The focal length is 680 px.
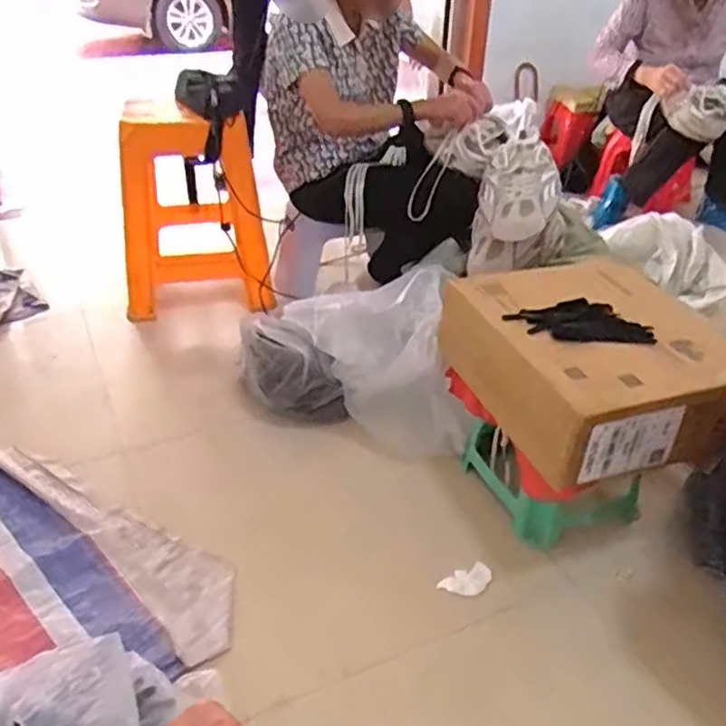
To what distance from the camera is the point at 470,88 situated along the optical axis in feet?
4.977

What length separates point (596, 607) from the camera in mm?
1037

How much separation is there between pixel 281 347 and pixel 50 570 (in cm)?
54.5

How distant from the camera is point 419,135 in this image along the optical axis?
1.548m

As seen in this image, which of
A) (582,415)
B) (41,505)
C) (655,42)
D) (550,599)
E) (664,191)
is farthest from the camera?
(664,191)

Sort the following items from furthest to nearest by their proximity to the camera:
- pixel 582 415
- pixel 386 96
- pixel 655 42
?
1. pixel 655 42
2. pixel 386 96
3. pixel 582 415

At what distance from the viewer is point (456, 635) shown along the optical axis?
3.319 feet

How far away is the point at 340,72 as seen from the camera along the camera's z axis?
5.058ft

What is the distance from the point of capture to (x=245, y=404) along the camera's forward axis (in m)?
1.381

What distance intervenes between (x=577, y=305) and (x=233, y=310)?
1.014 m

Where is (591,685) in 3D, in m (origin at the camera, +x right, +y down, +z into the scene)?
(0.311, 0.439, 0.928)

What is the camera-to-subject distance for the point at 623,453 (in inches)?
36.80

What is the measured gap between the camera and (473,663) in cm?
97.4

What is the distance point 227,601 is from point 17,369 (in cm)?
92.7

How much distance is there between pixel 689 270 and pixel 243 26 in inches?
64.84

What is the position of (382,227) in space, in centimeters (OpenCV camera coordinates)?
(5.1, -35.6, 179.6)

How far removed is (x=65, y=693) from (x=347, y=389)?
2.659 ft

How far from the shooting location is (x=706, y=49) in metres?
2.224

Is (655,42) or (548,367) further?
(655,42)

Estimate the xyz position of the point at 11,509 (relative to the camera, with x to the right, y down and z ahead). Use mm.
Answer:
(-629, 261, 1221)

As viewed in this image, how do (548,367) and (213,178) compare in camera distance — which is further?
(213,178)

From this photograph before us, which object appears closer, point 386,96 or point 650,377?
point 650,377

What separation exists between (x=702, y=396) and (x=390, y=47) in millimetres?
1162
